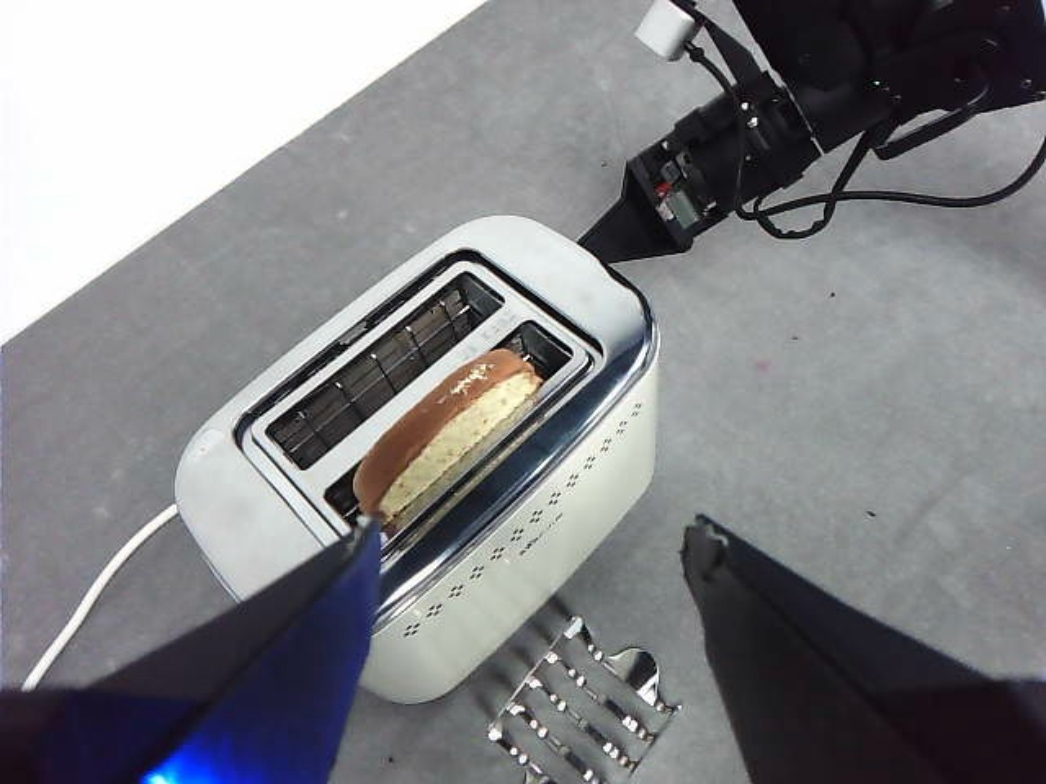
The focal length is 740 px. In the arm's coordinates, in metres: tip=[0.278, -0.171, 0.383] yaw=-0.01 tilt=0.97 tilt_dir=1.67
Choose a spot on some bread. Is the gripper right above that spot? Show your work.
Bread: pixel (448, 428)
Going straight down, the gripper lands: below the picture
Error right in the picture ≈ -0.059 m
Error up in the picture ≈ 0.116 m
Picture right, in the arm's axes = (cos(yaw), sin(yaw)) = (cos(-0.01), sin(-0.01)) = (1.000, -0.010)
Picture up, in the arm's axes = (-sin(yaw), cos(yaw)) = (0.010, 1.000)
Move = error right × picture right + error up × picture up = -0.059 × (1.000, -0.010) + 0.116 × (0.010, 1.000) = (-0.058, 0.117) m
Goal = tip + move = (0.278, -0.171) + (-0.058, 0.117) = (0.220, -0.054) m
Length of the move = √((-0.058)² + 0.117²) = 0.131 m
Lined up (within 0.02 m)? 0.131 ≥ 0.02, so no
